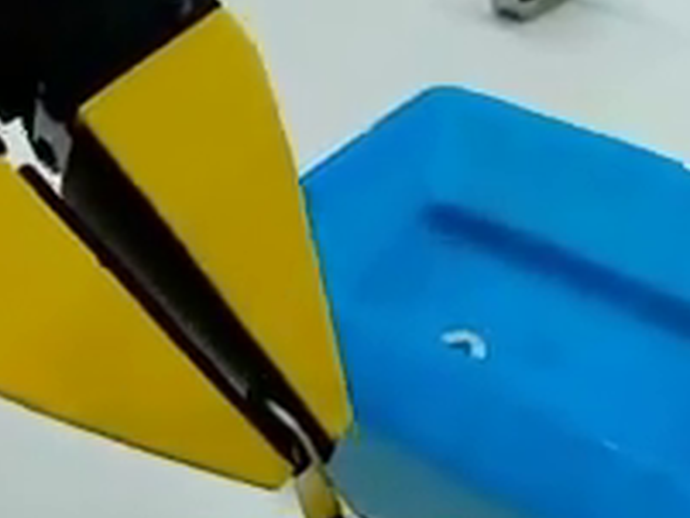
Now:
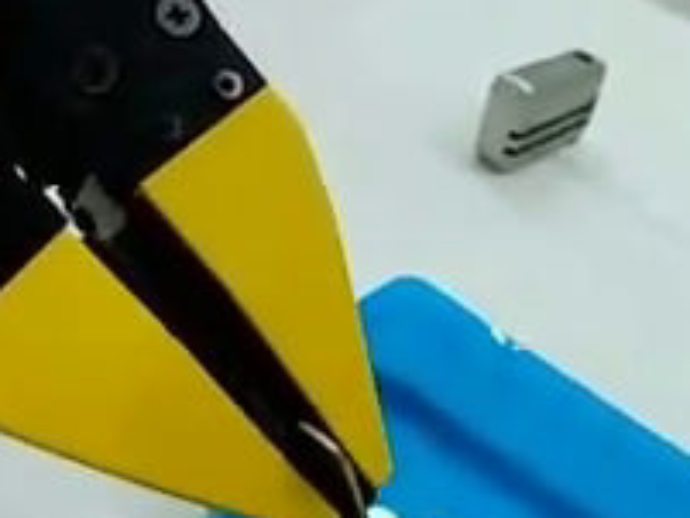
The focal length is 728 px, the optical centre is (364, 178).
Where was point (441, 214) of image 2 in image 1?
[468, 63]
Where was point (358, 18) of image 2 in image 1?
out of view
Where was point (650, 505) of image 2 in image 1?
out of view
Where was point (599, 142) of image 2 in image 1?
out of view
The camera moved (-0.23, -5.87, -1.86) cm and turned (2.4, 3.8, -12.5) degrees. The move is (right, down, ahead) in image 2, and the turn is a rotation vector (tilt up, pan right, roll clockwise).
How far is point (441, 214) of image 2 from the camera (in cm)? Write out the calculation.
In image 1: (468, 63)
Lens distortion: small
Corrected for the turn = (468, 63) rotated by (-2.4, -3.8, 12.5) degrees = (438, 114)
Parallax in y = 114 - 214 = -100 px
Pixels from centre = 114 - 178 = -64 px
Depth = (focal length * move down - pixels from centre * move ahead) / parallax = (728 * (-5.87) - (-64) * (-1.86)) / (-100) = (-4273.36 - 119.04) / (-100) = -4392.4 / (-100) = 43.9 cm
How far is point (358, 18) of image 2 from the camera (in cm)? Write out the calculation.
In image 1: out of view, so can't triangulate
Depth: about 68.8 cm
